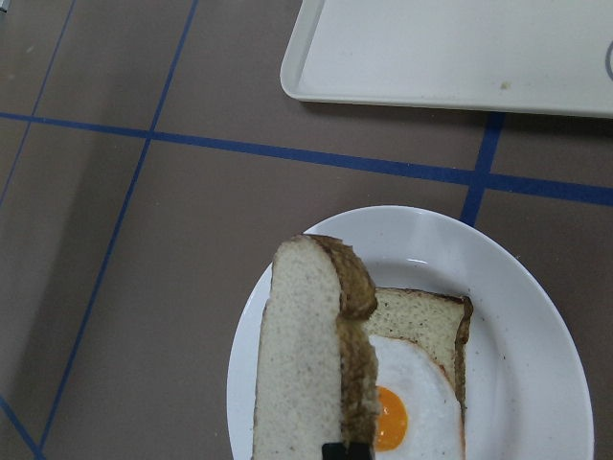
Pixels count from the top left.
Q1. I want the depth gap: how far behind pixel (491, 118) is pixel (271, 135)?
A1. About 12.0 cm

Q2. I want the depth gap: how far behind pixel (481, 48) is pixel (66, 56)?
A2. About 45.6 cm

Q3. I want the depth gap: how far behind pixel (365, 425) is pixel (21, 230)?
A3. About 55.8 cm

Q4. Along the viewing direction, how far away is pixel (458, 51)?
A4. About 31.1 cm

